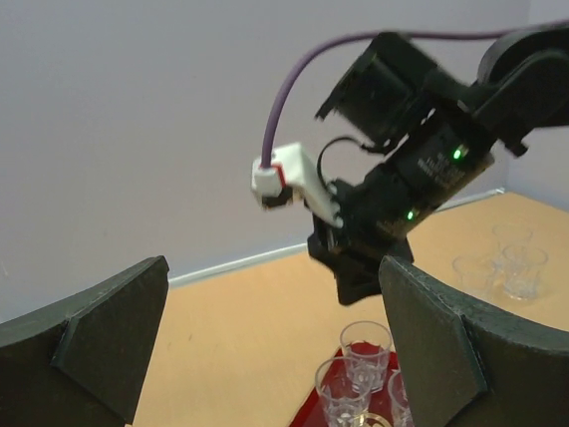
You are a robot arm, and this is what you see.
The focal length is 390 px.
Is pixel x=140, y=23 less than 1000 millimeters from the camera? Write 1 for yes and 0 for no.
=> 1
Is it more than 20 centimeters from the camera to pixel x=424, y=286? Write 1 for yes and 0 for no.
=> 0
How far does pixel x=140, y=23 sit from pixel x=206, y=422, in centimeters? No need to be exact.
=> Just about 58 centimeters.
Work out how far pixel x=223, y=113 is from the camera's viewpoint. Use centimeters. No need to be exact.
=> I'd say 70 centimeters.
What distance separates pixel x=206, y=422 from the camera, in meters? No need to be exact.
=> I'd say 0.47 meters.
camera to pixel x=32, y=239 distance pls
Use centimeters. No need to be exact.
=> I'd estimate 67 centimeters.
